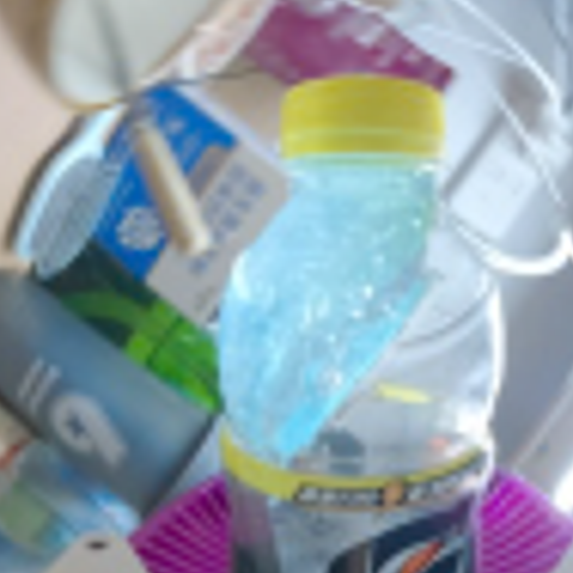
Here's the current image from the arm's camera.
[INFO] pixel 539,155 depth value: 55.1 centimeters
[INFO] pixel 64,423 depth value: 30.4 centimeters
[INFO] depth order pixel 21,15 vs pixel 167,277 - farther: Pixel 167,277
